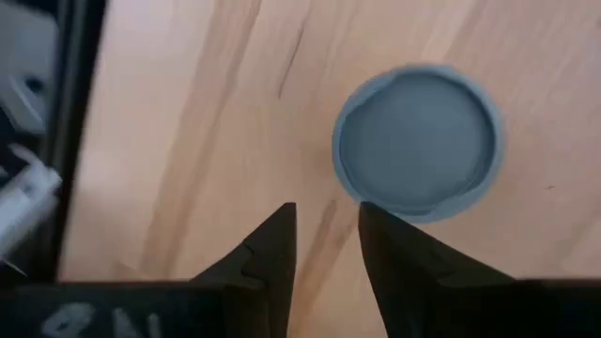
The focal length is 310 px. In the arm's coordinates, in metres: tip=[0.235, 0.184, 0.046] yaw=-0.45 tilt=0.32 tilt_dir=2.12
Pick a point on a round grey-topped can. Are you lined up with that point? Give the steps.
Round grey-topped can: pixel (418, 137)
Spot straight below the gripper: (346, 185)
Gap right in the image ≈ 0.031 m
Gap up in the image ≈ 0.028 m
Image right, in the arm's axes = (cos(yaw), sin(yaw)) = (cos(-0.45), sin(-0.45)) = (0.900, -0.435)
Image up, in the arm's axes = (-sin(yaw), cos(yaw)) = (0.435, 0.900)
Move = gap right × image right + gap up × image up = 0.031 × (0.900, -0.435) + 0.028 × (0.435, 0.900) = (0.040, 0.012) m
Target = tip + move = (0.235, 0.184) + (0.040, 0.012) = (0.275, 0.196) m
Distance to move = √(0.040² + 0.012²) = 0.042 m
Lined up (within 0.02 m)? 0.042 ≥ 0.02, so no
